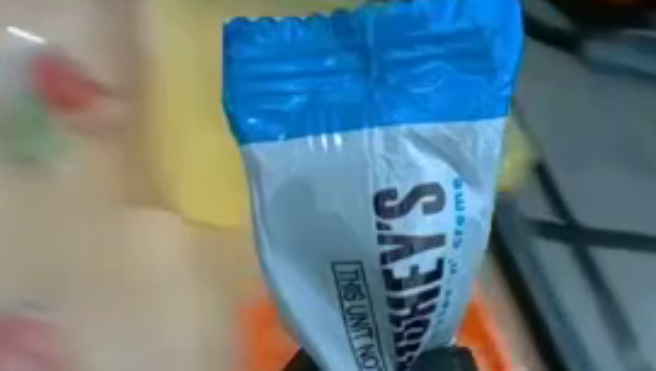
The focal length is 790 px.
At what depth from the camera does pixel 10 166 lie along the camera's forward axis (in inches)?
14.44

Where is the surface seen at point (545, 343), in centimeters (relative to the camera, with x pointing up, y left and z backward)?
(-8.2, -11.2, -40.4)

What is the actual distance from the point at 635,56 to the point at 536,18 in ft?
1.252

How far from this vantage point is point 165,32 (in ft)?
1.326

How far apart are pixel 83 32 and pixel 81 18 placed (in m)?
0.013

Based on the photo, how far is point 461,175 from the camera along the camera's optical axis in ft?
0.290

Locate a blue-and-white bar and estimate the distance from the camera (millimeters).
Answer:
[383, 187], 87 millimeters

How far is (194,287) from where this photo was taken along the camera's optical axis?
14.06 inches

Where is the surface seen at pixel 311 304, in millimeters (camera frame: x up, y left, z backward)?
(-14, 2, -89)

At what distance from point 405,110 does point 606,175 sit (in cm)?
228.1

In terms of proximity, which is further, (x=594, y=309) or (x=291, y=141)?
(x=594, y=309)

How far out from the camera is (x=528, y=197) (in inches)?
79.20

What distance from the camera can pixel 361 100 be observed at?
0.285ft

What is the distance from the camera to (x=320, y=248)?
0.088 metres

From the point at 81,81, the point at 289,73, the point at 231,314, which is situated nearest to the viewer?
the point at 289,73

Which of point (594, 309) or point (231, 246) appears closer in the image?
point (231, 246)

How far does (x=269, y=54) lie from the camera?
0.287 feet

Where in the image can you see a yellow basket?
(192, 90)

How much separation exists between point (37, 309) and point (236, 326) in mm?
85
